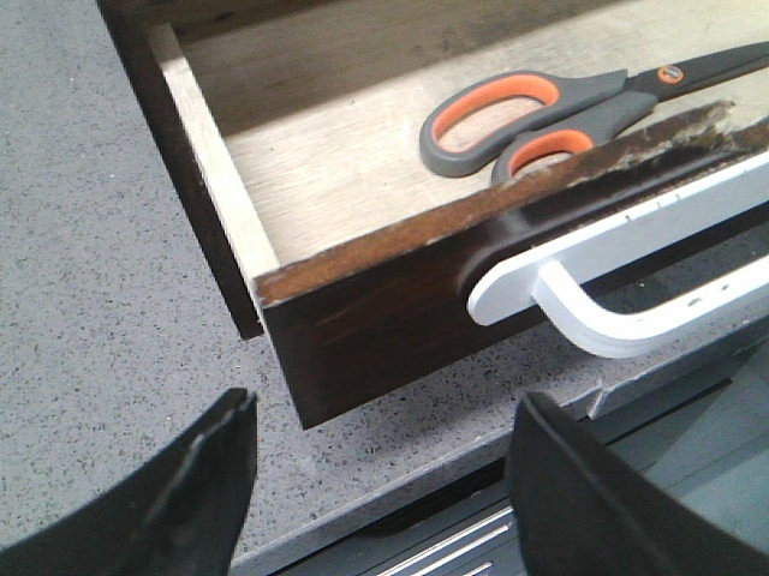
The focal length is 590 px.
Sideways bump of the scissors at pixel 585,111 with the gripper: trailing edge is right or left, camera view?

left

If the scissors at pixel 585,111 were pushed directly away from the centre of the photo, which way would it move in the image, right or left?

right

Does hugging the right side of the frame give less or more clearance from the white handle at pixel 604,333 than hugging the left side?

less

